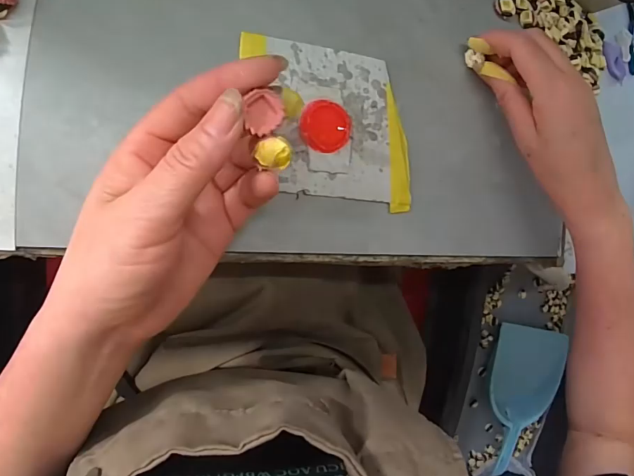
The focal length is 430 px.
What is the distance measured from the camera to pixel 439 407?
1.912 ft

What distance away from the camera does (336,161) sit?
0.248 meters

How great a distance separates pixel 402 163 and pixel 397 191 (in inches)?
0.69

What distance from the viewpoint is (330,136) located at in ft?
0.790

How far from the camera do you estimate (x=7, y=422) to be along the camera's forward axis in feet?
0.579

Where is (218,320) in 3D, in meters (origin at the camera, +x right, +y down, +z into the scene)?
(-0.078, 0.067, 0.338)

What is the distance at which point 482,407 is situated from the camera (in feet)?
2.412

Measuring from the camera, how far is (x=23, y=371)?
0.173 meters

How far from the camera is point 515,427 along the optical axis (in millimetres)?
714

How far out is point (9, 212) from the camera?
18.7 cm

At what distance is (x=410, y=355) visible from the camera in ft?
1.431

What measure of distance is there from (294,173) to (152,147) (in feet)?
0.292

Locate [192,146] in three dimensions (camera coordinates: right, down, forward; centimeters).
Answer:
(-4.8, -3.6, 16.3)

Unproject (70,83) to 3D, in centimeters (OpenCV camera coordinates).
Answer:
(-12.8, -8.5, 19.4)
